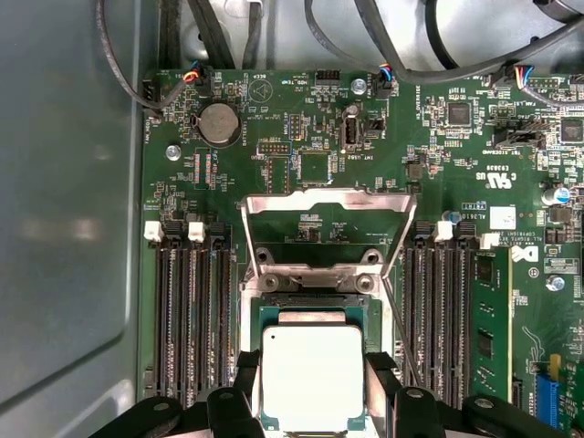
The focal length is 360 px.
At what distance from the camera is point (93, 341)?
148 mm

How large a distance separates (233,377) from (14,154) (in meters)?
0.134

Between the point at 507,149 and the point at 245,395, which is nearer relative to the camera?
the point at 245,395

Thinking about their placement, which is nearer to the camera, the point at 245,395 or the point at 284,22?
the point at 245,395

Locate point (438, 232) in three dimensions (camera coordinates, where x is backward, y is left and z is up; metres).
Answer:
(-0.165, -0.067, -0.004)

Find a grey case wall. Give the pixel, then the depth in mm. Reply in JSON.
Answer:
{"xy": [64, 228], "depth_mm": 128}

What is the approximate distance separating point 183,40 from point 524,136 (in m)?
0.187

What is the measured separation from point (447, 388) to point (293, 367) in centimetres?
8.8

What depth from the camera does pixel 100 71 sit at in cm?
14.8

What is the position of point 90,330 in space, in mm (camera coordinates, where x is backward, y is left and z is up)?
(-146, 82, -44)

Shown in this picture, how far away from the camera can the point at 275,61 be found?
201mm

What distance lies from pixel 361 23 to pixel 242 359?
0.184 meters

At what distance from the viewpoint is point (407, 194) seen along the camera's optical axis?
12.2cm

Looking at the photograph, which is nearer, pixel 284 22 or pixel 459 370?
pixel 459 370

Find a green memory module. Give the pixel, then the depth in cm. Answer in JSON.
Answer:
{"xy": [488, 319], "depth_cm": 16.3}

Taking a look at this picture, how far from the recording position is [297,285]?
16.6 cm

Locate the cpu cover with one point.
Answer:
(324, 203)

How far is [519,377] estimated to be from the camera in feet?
0.593

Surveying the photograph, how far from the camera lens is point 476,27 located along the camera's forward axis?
0.655 ft

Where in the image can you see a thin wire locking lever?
[399, 319]

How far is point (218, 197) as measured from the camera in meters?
0.185
